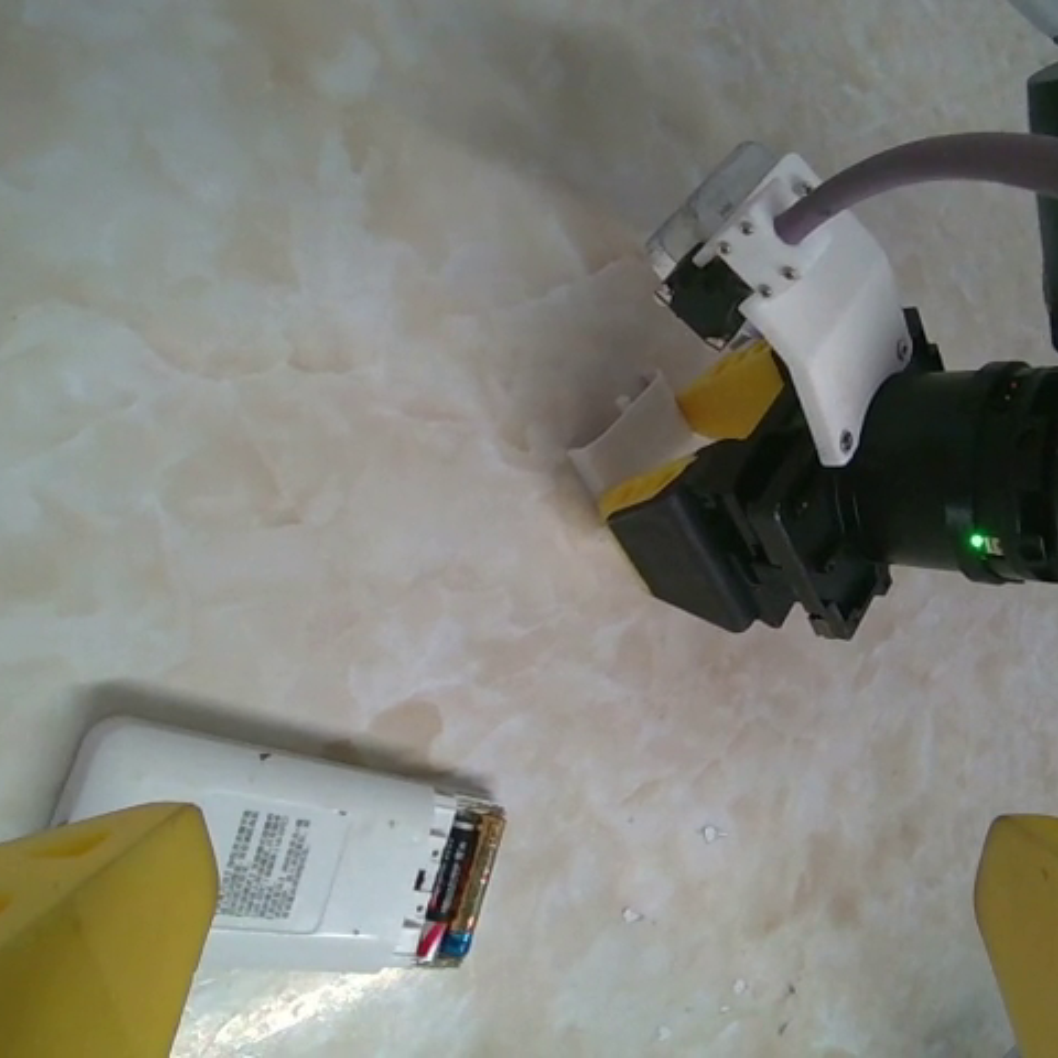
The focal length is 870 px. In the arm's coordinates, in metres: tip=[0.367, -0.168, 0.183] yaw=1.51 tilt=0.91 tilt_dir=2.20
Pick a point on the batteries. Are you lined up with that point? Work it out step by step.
Batteries: at (463, 867)
Where the gripper would land if it went straight down: (127, 709)
Offset right in the image ≈ 0.093 m
Offset up in the image ≈ -0.053 m
Image right, in the arm's axes = (cos(yaw), sin(yaw)) = (cos(1.51), sin(1.51)) = (0.061, 0.998)
Image up, in the arm's axes = (-sin(yaw), cos(yaw)) = (-0.998, 0.061)
Move = offset right × image right + offset up × image up = 0.093 × (0.061, 0.998) + (-0.053) × (-0.998, 0.061) = (0.059, 0.090) m
Goal = tip + move = (0.367, -0.168) + (0.059, 0.090) = (0.426, -0.078) m
Distance to move = √(0.059² + 0.090²) = 0.108 m
Lined up (within 0.02 m)? 0.108 ≥ 0.02, so no
